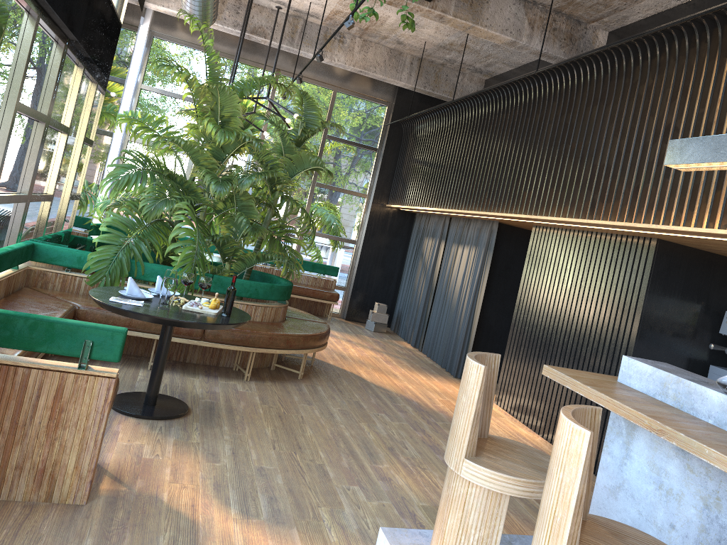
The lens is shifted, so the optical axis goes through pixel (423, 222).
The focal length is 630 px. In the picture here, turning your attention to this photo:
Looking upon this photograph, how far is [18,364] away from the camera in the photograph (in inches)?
114

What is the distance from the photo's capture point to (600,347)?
552cm

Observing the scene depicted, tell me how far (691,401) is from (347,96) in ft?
28.1

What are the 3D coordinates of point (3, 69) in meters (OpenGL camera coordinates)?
(-2.85, 1.03, -4.26)

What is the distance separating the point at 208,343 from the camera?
17.9ft

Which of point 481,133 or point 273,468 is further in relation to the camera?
point 481,133

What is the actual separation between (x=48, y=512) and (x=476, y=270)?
5.73 meters

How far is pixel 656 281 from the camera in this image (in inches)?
203

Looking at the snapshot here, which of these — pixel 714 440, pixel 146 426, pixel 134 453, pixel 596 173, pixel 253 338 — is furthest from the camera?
pixel 253 338

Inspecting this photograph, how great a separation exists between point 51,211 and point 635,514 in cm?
517

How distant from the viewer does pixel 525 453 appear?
2956 millimetres

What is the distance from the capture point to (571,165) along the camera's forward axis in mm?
5634

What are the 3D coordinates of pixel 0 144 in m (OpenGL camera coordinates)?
(-3.02, 0.55, -4.49)

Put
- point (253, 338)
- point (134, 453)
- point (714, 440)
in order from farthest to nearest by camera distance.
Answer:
point (253, 338) > point (134, 453) > point (714, 440)

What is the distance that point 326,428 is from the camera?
16.1ft

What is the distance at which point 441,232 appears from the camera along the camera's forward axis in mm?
9440

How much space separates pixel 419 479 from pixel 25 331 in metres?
2.59

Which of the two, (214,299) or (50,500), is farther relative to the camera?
(214,299)

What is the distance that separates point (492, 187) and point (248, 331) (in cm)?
311

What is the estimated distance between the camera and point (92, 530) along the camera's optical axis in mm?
2812

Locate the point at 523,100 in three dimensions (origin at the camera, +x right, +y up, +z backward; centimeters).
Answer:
(107, 131, -678)

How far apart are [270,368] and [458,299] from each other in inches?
113

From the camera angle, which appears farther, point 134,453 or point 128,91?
point 128,91
